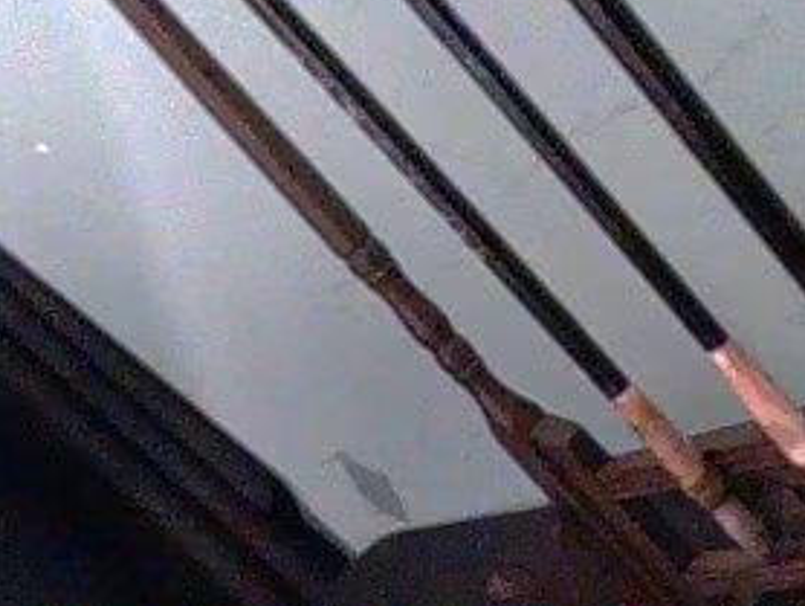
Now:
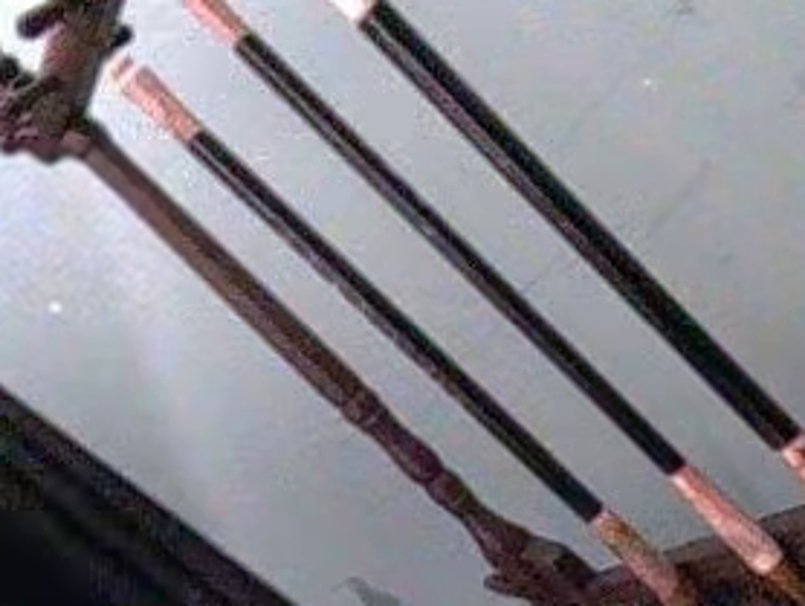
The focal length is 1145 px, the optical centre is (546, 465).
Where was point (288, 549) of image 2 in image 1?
[276, 420]
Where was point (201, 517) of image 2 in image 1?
[188, 381]
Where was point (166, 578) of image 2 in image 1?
[149, 442]
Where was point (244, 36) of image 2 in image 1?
out of view
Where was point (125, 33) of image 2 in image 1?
out of view
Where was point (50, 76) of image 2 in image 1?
out of view
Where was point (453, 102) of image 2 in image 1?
out of view
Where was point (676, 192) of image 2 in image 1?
[726, 48]
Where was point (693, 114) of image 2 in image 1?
out of view
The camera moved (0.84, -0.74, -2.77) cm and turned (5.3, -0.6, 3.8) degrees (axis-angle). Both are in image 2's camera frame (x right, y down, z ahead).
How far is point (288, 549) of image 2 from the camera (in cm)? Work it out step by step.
In image 1: (276, 420)
Lens distortion: small
With the camera's turn undone = (276, 420) rotated by (-5.3, 0.6, -3.8) degrees = (289, 543)
Parallax in y = 543 - 549 = -6 px, too small to triangulate
Estimated depth ≈ 89.6 cm
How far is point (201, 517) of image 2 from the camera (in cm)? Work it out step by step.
In image 1: (188, 381)
Lens distortion: small
With the camera's turn undone = (188, 381) rotated by (-5.3, 0.6, -3.8) degrees = (200, 510)
Parallax in y = 510 - 517 = -7 px, too small to triangulate
Estimated depth ≈ 93.8 cm
